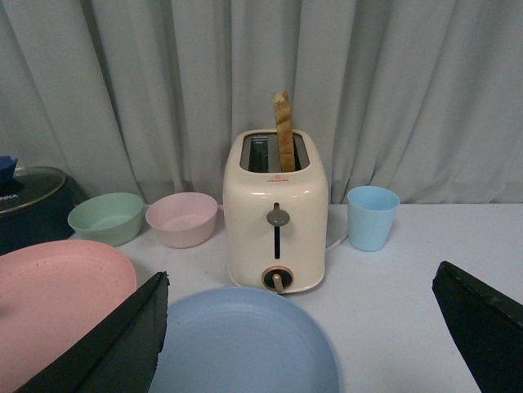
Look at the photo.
If the light blue cup were slid straight up to the top edge of the photo, would it still be in the left half? no
To move the light blue cup onto the spot of the cream toaster by the shortest path, which way does it go in the image, left or right? left
